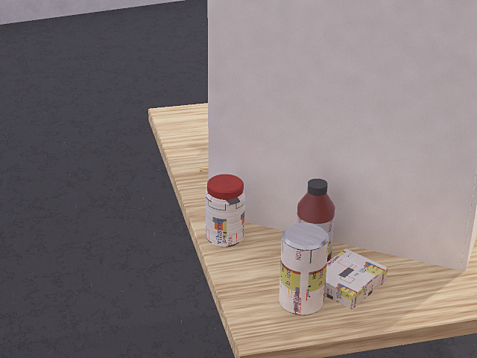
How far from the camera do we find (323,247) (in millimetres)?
1310

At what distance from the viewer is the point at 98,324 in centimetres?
242.2

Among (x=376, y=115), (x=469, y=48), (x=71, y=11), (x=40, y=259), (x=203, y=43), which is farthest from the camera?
(x=71, y=11)

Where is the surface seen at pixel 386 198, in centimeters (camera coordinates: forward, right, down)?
(145.1, 22.8, 2.9)

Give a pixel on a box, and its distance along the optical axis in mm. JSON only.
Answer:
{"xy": [352, 278], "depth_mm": 1398}

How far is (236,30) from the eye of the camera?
140.9 centimetres

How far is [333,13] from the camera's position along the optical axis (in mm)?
1339

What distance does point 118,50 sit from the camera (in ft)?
13.025

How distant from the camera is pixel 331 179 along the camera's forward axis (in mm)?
1472

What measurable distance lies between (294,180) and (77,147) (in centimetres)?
185.6

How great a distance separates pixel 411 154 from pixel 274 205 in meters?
0.253

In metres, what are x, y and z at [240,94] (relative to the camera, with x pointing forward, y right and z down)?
(1.459, 0.003, -0.131)

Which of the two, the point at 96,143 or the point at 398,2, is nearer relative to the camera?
the point at 398,2

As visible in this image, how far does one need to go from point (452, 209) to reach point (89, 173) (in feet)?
6.081

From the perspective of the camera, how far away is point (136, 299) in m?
2.515

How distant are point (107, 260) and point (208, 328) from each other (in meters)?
0.414

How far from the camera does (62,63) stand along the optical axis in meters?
3.842

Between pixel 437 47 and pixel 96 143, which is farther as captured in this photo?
pixel 96 143
